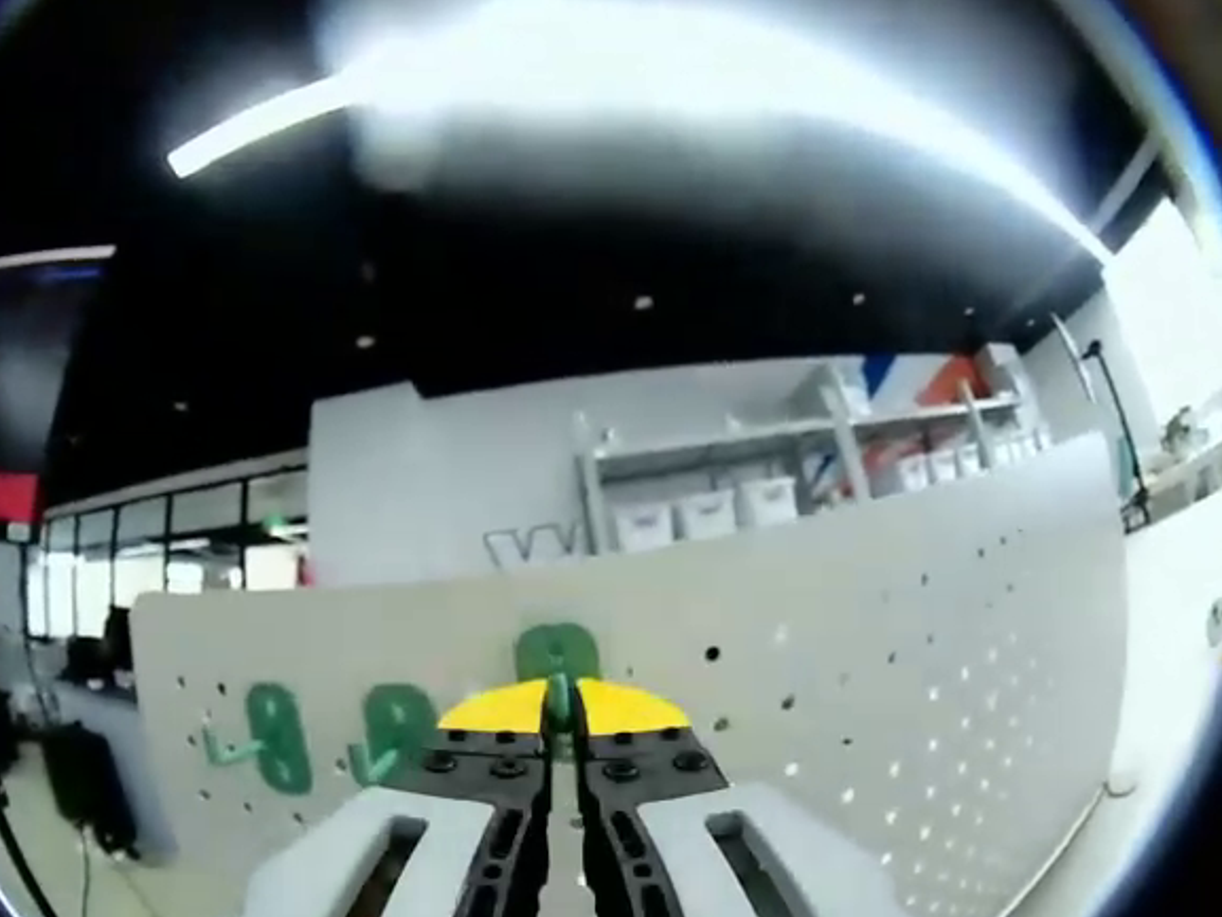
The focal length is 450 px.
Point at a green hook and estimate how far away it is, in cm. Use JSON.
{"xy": [558, 659], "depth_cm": 12.2}
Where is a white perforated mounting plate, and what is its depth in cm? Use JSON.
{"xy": [888, 653], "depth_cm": 12.8}
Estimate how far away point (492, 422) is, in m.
2.81
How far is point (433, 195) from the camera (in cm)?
159.5
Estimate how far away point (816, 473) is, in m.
2.72
